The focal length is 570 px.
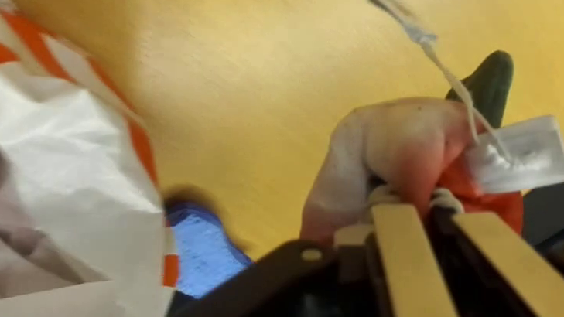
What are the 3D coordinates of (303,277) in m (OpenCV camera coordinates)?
(0.004, 0.023, 0.109)

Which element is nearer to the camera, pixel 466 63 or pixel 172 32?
pixel 172 32

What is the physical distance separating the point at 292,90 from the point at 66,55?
17.1cm

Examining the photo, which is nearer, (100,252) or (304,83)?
(100,252)

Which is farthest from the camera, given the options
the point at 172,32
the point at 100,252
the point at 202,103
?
the point at 202,103

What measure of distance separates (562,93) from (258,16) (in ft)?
1.05

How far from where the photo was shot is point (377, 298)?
0.10 meters

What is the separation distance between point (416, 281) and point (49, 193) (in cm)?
21.9

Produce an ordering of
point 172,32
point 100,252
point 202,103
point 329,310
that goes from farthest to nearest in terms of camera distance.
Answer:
point 202,103 → point 172,32 → point 100,252 → point 329,310

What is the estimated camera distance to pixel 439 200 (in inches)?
6.02

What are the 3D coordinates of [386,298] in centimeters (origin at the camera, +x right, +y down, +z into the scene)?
(1.9, 2.5, 10.3)

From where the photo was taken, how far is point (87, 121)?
0.26m

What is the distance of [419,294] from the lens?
0.10 m

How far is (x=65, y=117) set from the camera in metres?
0.25

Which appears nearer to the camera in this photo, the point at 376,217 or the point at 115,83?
the point at 376,217

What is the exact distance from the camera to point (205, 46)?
1.286 feet

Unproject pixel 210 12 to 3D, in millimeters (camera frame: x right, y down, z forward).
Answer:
(-48, -97, 376)

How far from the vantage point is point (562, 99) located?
536mm

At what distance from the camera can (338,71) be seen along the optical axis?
43.7 cm

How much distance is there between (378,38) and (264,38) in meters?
0.09

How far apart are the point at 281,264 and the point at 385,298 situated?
2.2 cm

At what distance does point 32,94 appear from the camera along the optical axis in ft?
0.80

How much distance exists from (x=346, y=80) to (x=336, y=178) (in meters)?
0.29
